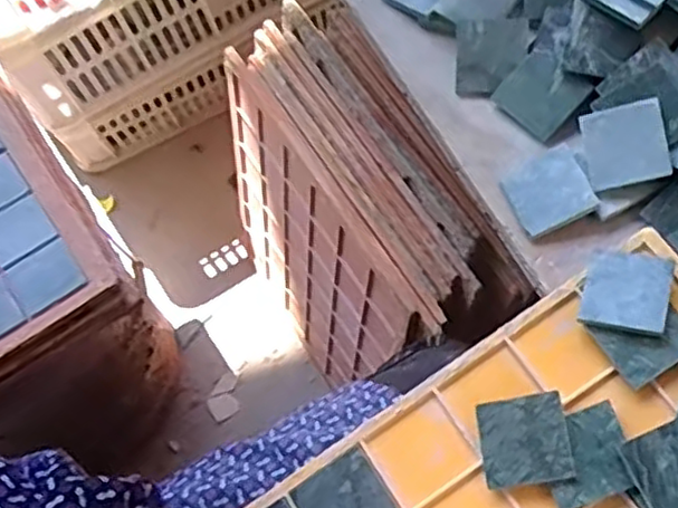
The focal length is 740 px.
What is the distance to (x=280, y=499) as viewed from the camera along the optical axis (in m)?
0.433

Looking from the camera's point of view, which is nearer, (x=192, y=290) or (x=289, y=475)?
(x=289, y=475)

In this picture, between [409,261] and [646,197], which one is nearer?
[646,197]

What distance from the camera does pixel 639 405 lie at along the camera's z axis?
401 mm

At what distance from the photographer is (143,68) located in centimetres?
91.2

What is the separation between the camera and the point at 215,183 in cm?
105.1

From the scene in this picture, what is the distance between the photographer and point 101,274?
0.589 meters

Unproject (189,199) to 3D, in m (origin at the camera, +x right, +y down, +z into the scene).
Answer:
(-0.197, -0.071, 1.050)

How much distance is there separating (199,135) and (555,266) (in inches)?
27.62

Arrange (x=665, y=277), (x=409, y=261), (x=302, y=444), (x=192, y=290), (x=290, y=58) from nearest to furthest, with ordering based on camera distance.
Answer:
(x=665, y=277) → (x=302, y=444) → (x=409, y=261) → (x=290, y=58) → (x=192, y=290)

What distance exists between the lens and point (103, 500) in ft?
1.136

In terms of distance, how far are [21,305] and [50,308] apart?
0.83 inches

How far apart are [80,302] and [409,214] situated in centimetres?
26.8

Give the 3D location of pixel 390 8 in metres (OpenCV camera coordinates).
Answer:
(0.039, -0.175, 0.546)

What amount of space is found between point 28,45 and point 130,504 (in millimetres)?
575

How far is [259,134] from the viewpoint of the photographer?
0.742 meters

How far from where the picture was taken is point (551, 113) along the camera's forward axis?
484 millimetres

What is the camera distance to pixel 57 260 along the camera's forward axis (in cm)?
59.9

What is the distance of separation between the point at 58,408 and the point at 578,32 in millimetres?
547

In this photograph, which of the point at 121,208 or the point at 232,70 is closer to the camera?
the point at 232,70

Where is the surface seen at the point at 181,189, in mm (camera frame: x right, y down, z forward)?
(-207, -85, 1051)

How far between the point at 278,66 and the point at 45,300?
297 millimetres

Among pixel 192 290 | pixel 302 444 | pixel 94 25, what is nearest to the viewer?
pixel 302 444
